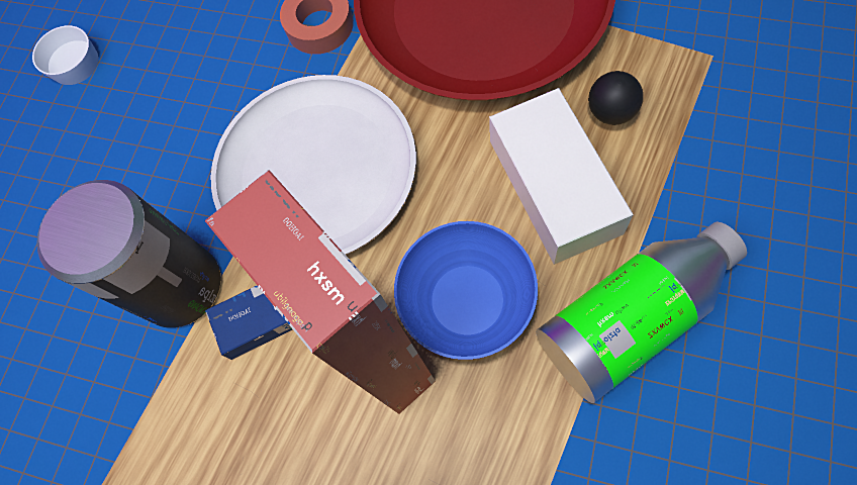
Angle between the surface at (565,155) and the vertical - 90 deg
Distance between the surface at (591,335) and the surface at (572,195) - 10.4 cm
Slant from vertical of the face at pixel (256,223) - 90 deg
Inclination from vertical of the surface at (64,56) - 90 deg
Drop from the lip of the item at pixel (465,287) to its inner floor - 3.0 cm
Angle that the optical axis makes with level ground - 69 deg
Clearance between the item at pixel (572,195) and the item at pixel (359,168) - 5.8 cm
